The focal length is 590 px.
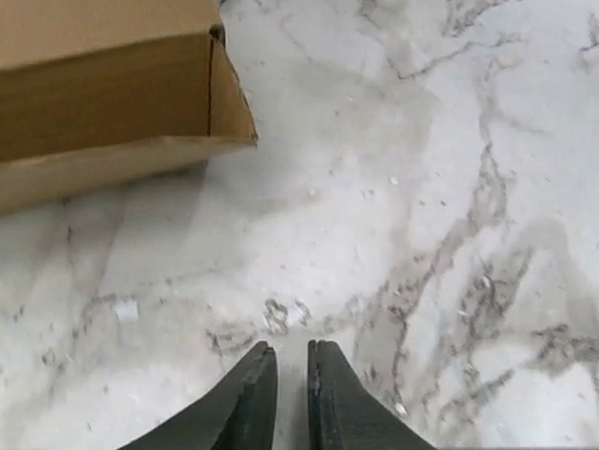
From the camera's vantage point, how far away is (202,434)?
8.4cm

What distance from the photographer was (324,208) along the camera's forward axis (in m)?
0.184

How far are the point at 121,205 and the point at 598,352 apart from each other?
15.1cm

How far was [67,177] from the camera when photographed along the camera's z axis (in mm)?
149

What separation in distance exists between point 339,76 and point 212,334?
0.342 ft

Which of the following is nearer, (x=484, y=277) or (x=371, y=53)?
(x=484, y=277)

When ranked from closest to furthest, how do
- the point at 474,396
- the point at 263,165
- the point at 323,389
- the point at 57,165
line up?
the point at 323,389
the point at 57,165
the point at 474,396
the point at 263,165

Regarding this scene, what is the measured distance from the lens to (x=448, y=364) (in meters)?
0.165

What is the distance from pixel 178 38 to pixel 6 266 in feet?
0.251

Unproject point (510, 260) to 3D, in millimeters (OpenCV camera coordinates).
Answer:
(68, 12, 186)

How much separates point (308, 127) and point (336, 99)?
0.056 feet

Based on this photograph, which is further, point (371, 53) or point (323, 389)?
point (371, 53)

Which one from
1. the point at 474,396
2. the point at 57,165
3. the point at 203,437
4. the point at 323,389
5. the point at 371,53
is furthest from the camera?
the point at 371,53

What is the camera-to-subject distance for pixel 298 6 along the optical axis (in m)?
0.224

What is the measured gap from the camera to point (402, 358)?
0.164 meters

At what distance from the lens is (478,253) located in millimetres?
185

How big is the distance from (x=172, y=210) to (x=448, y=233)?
0.086 m

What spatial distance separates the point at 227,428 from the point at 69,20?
9.9 cm

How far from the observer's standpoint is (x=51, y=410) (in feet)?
0.468

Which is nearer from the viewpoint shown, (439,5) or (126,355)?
(126,355)

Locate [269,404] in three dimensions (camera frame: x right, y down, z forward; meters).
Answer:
(-0.007, 0.041, 0.132)

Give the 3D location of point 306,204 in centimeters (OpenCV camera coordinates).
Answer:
(0.2, -0.6, 18.4)

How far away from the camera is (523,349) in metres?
0.171
